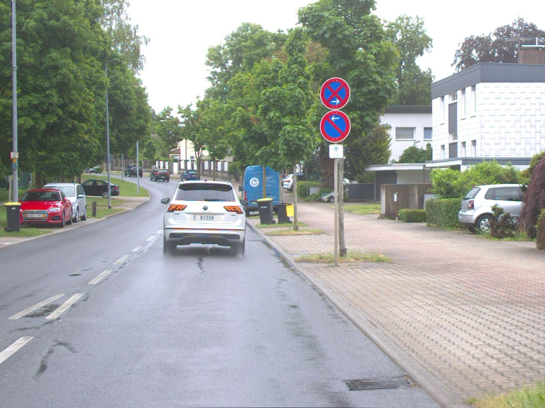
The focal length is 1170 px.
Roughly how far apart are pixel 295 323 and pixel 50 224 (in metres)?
24.9

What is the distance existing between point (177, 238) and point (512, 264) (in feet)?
26.1

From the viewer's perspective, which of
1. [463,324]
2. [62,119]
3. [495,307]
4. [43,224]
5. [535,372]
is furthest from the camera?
[62,119]

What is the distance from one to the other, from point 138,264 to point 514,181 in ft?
50.8

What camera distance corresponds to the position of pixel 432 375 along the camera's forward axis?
895 cm

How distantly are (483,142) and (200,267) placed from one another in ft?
132

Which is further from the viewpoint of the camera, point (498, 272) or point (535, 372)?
point (498, 272)

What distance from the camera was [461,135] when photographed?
211 feet

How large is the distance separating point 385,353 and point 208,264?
1144 cm

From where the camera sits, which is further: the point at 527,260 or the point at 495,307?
the point at 527,260

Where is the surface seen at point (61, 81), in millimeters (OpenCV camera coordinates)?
(-7645, -4425, 42268)

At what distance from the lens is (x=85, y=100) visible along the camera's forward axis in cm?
4350

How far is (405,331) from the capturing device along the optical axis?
11.5 m

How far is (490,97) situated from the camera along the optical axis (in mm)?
56617

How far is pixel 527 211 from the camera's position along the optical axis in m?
33.0

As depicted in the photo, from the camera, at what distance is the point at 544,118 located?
56.7m

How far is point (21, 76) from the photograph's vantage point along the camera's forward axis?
136 ft

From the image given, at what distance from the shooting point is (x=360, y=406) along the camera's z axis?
8024mm

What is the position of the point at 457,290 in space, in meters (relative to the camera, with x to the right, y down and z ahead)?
(2.48, 1.16, 15.62)

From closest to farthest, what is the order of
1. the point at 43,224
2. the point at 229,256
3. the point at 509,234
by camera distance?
the point at 229,256, the point at 509,234, the point at 43,224

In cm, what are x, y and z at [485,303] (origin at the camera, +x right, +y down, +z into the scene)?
(255, 119, 1397)

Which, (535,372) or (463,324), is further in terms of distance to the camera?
(463,324)

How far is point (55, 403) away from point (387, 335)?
4.18 meters
